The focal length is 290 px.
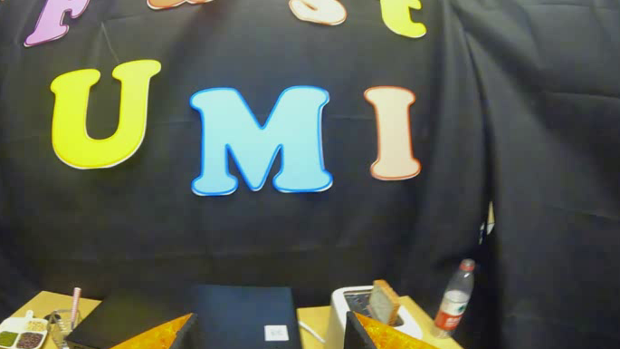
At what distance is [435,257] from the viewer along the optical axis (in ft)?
2.88

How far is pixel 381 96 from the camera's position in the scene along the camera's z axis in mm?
817

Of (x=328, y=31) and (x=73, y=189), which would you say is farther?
(x=328, y=31)

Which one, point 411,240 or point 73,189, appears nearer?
point 73,189

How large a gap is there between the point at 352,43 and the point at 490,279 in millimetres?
943

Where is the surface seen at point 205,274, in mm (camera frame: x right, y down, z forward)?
(-274, 300, 693)

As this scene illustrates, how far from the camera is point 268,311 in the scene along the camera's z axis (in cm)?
39.9

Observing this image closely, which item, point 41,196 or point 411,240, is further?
point 411,240

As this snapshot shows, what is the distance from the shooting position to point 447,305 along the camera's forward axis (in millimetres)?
555

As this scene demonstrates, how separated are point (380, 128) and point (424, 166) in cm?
20.1

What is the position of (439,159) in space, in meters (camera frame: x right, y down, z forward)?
(0.416, -0.063, 0.871)

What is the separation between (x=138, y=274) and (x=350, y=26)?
1042 mm

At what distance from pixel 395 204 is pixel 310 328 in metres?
0.46

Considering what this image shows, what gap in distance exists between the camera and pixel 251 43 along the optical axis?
717 mm

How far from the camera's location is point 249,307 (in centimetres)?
40.8

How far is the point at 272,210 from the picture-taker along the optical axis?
739mm

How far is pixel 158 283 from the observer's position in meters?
0.66

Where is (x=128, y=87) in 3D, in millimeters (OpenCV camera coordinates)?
(-464, -277, 628)

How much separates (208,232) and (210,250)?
0.184ft

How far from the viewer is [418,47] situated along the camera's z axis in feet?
2.87

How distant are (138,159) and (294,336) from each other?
1.970 ft
